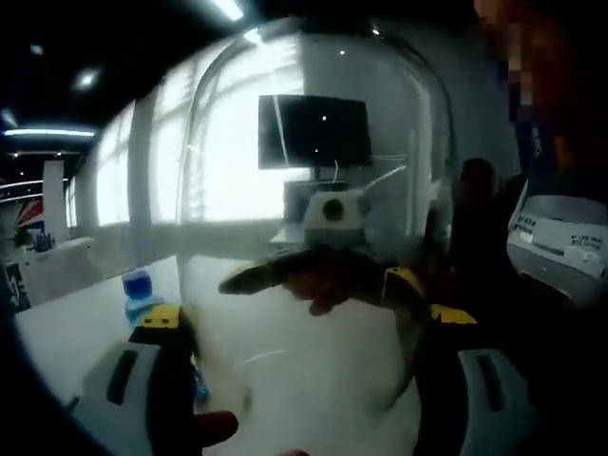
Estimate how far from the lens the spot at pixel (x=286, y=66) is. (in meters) approx. 1.164 meters
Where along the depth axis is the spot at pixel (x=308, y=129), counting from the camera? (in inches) approx. 36.0 inches
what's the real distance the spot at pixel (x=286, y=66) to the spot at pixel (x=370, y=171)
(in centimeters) approx. 101.2 centimeters
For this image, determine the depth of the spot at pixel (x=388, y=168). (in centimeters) approx. 107.3 centimeters
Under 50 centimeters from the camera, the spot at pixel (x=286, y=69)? no
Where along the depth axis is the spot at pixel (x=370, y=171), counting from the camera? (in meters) approx. 1.078 meters
